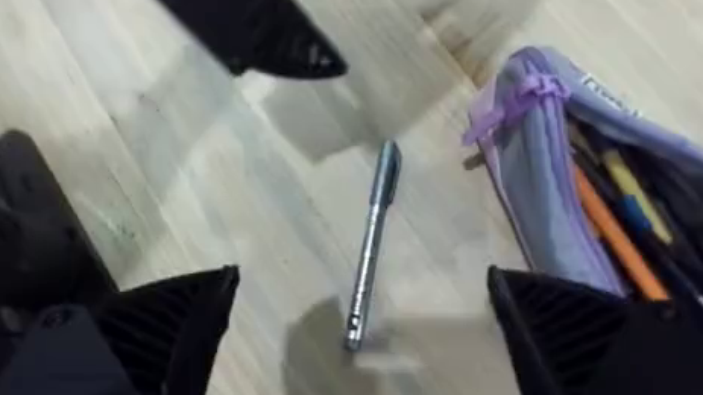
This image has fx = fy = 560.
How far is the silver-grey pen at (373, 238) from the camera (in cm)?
37.6
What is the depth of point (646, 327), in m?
0.14
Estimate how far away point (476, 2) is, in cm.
39.4
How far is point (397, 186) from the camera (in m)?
0.39
